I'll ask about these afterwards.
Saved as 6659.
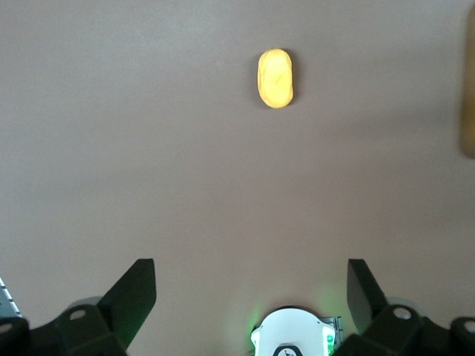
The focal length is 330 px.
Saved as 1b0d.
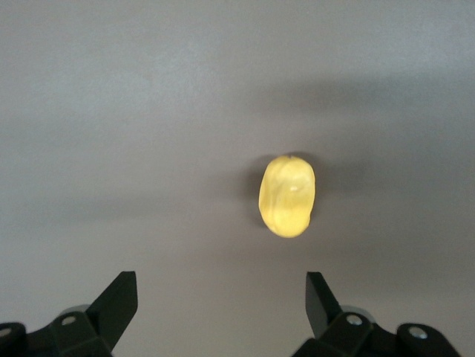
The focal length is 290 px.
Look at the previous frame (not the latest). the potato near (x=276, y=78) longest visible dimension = 9.0 cm
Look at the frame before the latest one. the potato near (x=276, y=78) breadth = 5.5 cm
